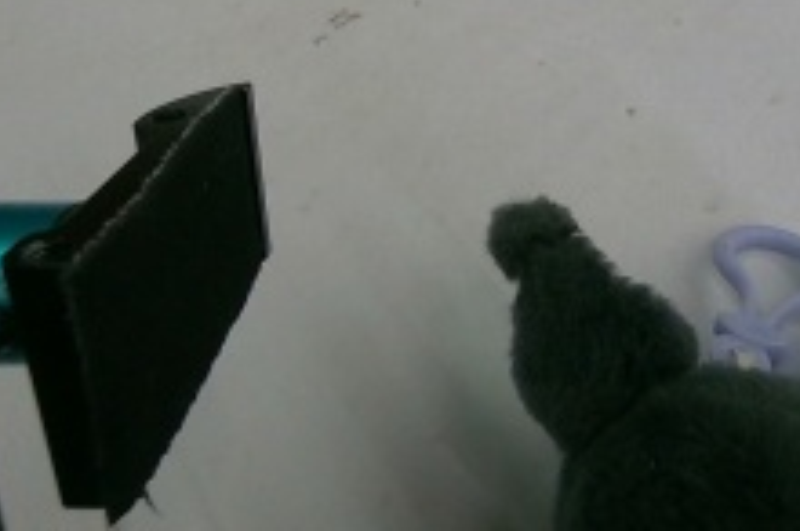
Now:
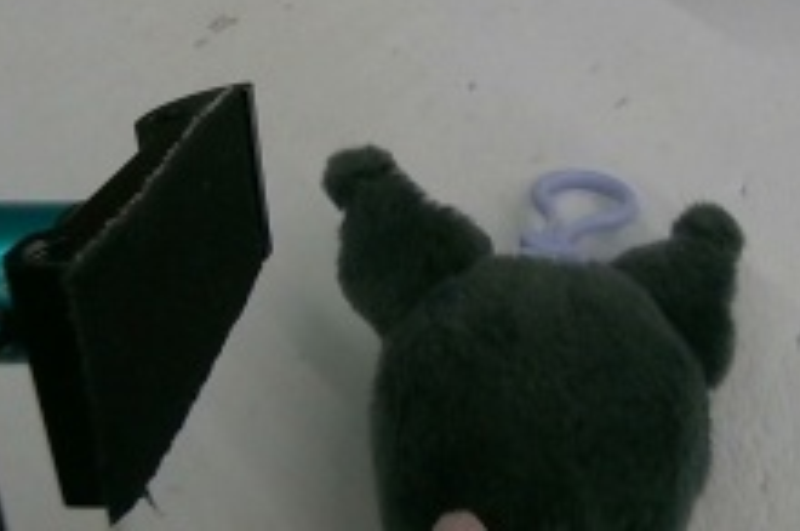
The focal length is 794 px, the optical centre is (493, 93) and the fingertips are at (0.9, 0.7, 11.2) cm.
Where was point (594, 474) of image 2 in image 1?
out of view
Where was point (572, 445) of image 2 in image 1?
out of view
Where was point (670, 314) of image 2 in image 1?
out of view
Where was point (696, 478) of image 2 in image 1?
out of view
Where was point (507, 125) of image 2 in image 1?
[675, 163]
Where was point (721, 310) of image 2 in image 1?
out of view
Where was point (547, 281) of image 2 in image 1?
out of view
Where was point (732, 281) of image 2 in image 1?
out of view
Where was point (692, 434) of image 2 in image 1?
out of view
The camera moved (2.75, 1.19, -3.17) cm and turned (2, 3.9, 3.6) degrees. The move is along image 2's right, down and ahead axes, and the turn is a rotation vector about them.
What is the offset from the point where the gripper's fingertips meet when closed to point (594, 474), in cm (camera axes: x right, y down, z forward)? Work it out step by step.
Match in image 1: out of view, so can't triangulate
Depth ~ 11.8 cm
Right of the camera = (x - centre x) * depth / focal length = (594 - 493) * 11.8 / 794 = 1.5 cm
Down from the camera = (y - centre y) * depth / focal length = (474 - 93) * 11.8 / 794 = 5.7 cm
From the fingertips = (right, down, depth) - fingertips = (1.5, 5.7, 11.8) - (0.9, 0.7, 11.2) = (0.6, 5.0, 0.6) cm
Between the fingers? no
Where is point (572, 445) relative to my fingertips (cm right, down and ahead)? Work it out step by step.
Match in image 1: out of view, so can't triangulate
Depth ~ 11.9 cm
Right of the camera = (x - centre x) * depth / focal length = (572 - 493) * 11.9 / 794 = 1.2 cm
Down from the camera = (y - centre y) * depth / focal length = (445 - 93) * 11.9 / 794 = 5.3 cm
From the fingertips = (right, down, depth) - fingertips = (1.2, 5.3, 11.9) - (0.9, 0.7, 11.2) = (0.3, 4.6, 0.7) cm
Between the fingers? no
